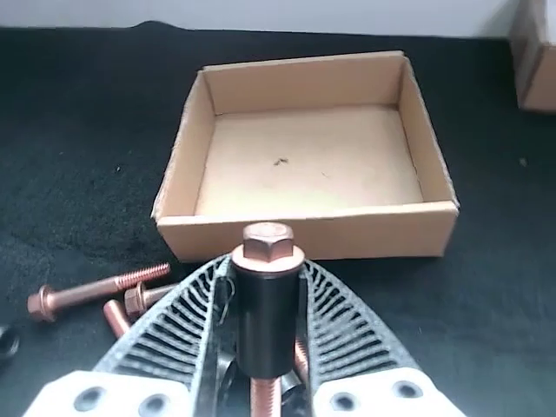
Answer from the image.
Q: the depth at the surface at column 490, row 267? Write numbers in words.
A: Two hundred twenty-two millimetres.
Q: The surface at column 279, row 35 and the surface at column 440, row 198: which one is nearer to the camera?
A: The surface at column 440, row 198.
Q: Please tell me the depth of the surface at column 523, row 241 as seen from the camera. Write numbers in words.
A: Two hundred thirty-one millimetres.
